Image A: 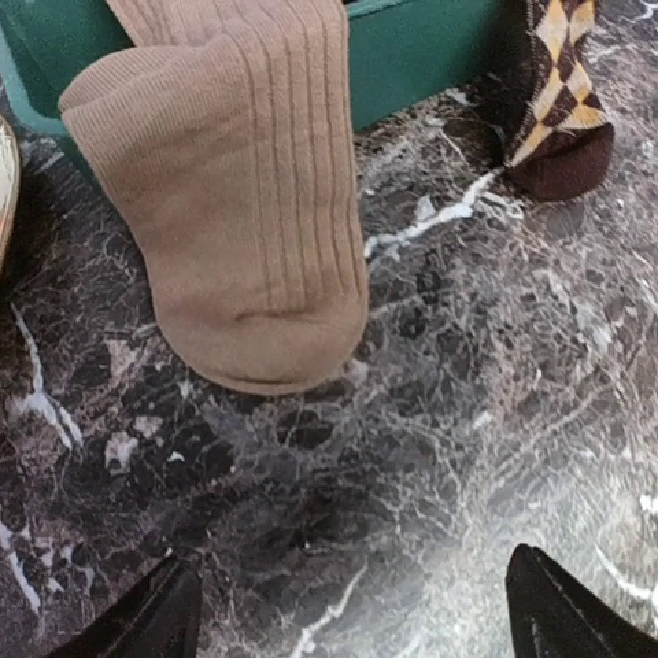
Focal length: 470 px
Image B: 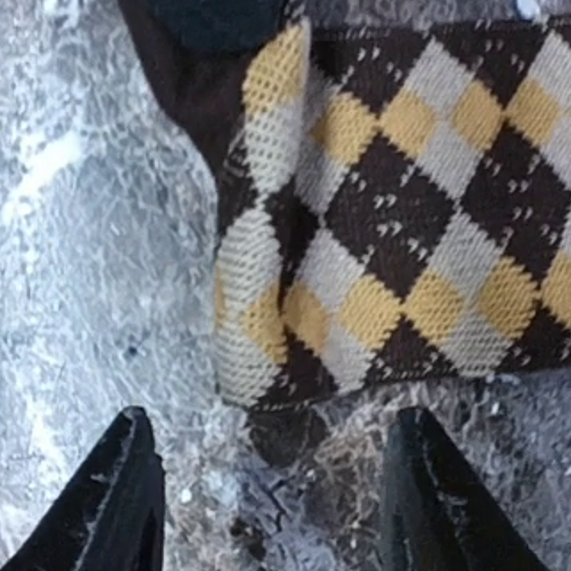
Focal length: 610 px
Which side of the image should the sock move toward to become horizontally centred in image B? Left.
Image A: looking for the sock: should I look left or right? Left.
